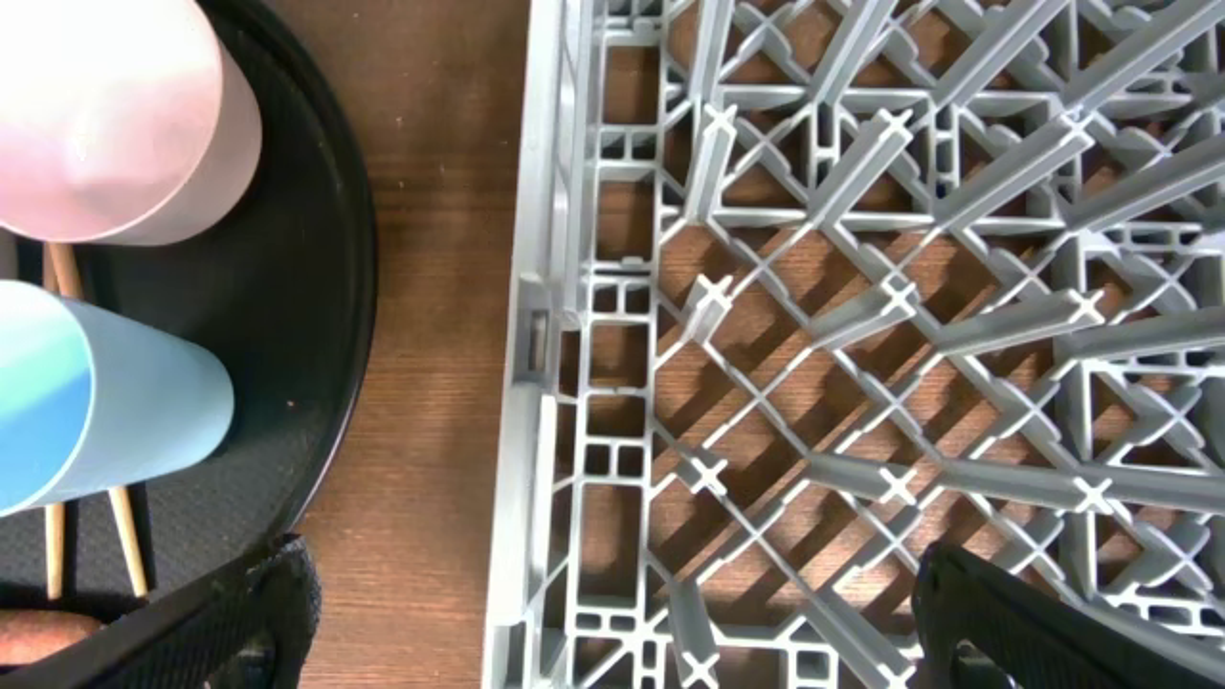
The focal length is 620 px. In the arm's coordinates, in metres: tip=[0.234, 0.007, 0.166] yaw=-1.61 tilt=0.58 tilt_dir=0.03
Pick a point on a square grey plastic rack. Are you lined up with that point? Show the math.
Square grey plastic rack: pixel (1040, 140)
Where the gripper would land: (627, 486)
Offset right in the image ≈ 0.132 m
Offset up in the image ≈ 0.112 m
Image right, in the arm's axes = (cos(yaw), sin(yaw)) = (cos(-1.61), sin(-1.61)) = (-0.039, -0.999)
Image up, in the arm's axes = (-sin(yaw), cos(yaw)) = (0.999, -0.039)
Move = offset right · image right + offset up · image up = 0.132 · (-0.039, -0.999) + 0.112 · (0.999, -0.039) = (0.107, -0.136) m
Target = tip + move = (0.234, 0.007) + (0.107, -0.136) = (0.341, -0.129) m
Distance to move = √(0.107² + (-0.136)²) = 0.173 m
Lined up (within 0.02 m)? 0.173 ≥ 0.02, so no
